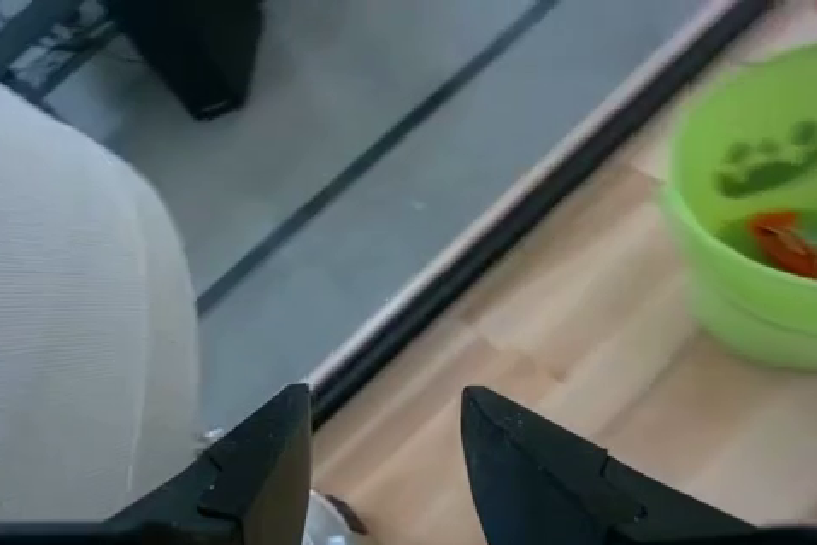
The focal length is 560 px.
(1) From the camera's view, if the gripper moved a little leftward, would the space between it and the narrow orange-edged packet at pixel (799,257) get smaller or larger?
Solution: Larger
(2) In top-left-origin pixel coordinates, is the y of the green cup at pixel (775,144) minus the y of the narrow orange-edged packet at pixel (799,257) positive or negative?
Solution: Negative
